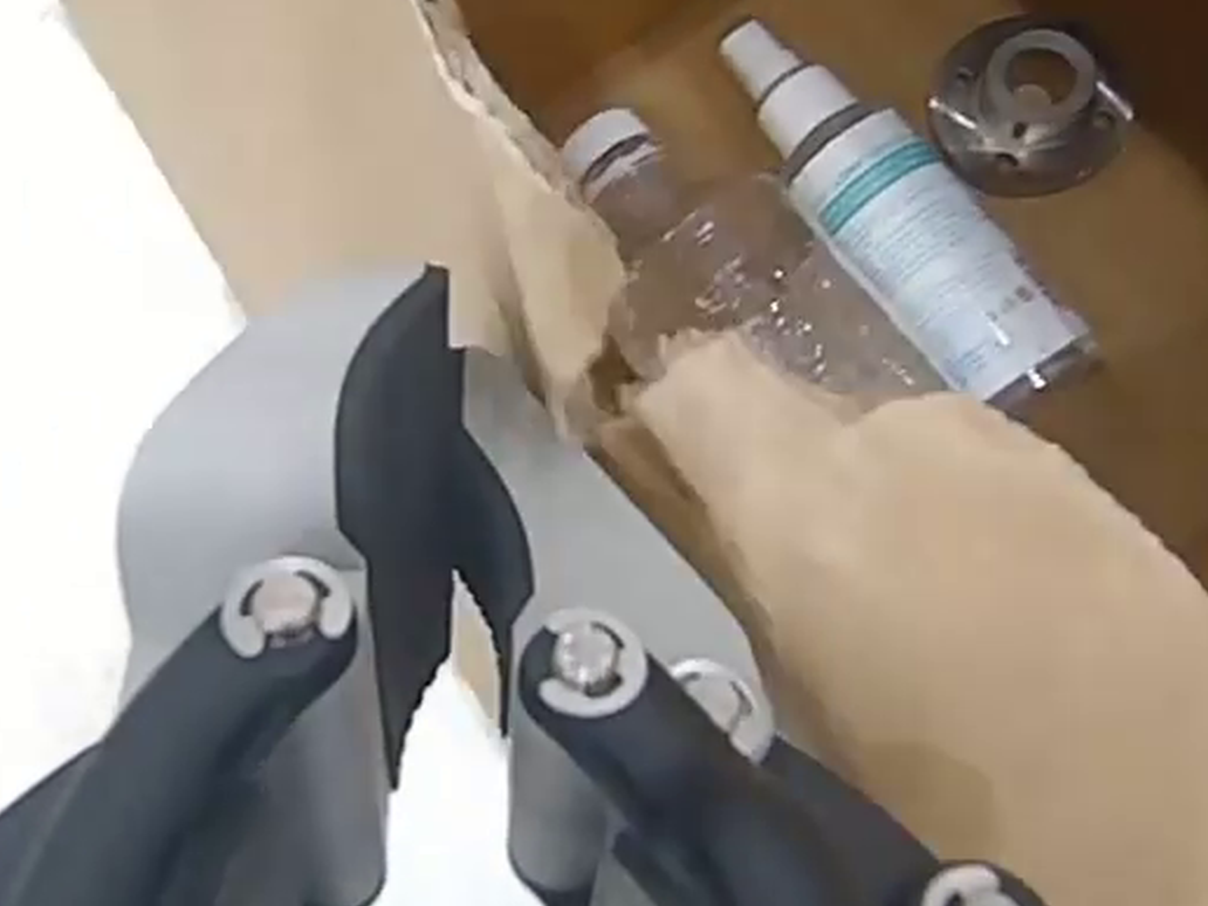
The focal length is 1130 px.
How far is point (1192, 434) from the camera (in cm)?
30.4
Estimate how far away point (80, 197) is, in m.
0.424
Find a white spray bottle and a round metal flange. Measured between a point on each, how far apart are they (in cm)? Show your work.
White spray bottle: at (897, 223), depth ≈ 30.5 cm
Round metal flange: at (1031, 108), depth ≈ 33.1 cm
Gap in the image plane ≈ 6.4 cm
Depth gap = 33.1 − 30.5 = 2.6 cm
Distance = √(gap in the image plane² + depth gap²) = √(6.4² + 2.6²) = 6.9 cm
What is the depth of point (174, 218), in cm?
41.1
